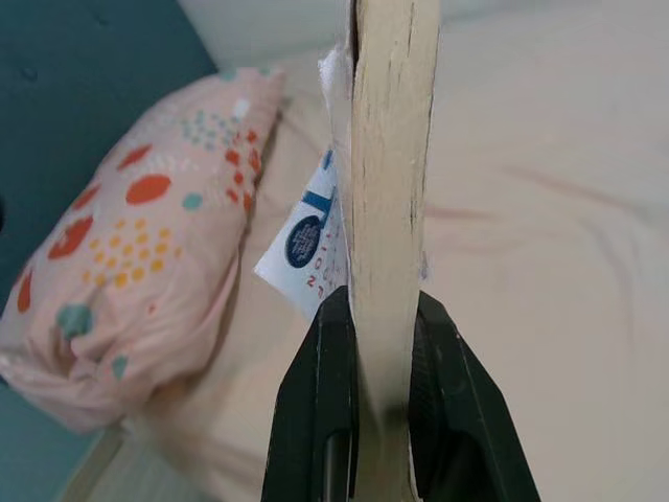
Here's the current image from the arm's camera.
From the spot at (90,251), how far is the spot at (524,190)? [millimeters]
526 mm
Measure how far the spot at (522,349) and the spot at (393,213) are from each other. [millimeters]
367 mm
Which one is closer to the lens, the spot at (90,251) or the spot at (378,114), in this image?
The spot at (378,114)
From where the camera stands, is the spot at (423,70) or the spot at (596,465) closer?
The spot at (423,70)
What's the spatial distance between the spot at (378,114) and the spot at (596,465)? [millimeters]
351 mm
